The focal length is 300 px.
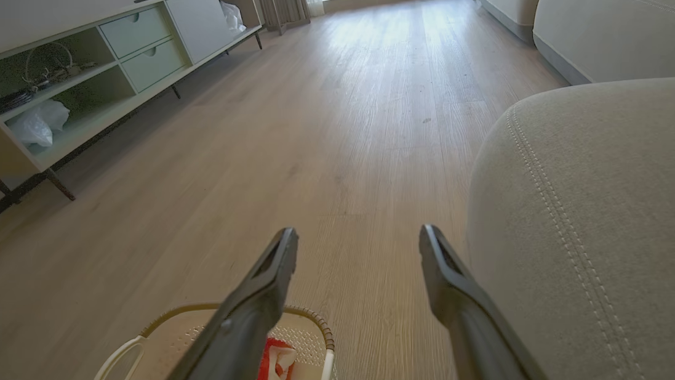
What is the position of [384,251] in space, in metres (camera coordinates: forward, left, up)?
(0.651, -0.099, -0.132)

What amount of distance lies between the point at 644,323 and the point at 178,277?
0.797 meters

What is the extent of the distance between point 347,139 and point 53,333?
2.960 feet

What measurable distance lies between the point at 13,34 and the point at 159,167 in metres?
0.833

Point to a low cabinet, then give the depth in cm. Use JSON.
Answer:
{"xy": [104, 63], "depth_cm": 130.7}

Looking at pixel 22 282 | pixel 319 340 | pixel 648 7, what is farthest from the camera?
pixel 22 282

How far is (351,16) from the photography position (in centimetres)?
279.8

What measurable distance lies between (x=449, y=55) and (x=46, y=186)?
1.899 meters

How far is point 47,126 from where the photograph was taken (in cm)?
112.9

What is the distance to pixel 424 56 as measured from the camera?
154.5 centimetres

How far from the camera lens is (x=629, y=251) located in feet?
0.561

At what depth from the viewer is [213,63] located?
243.1 centimetres

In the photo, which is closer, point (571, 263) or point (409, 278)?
point (571, 263)

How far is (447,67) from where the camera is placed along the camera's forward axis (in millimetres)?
1369

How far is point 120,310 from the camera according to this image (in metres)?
0.694

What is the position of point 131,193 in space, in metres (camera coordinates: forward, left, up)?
(1.104, 0.721, -0.011)

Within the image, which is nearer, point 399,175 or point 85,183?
point 399,175

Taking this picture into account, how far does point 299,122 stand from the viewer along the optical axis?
1248mm
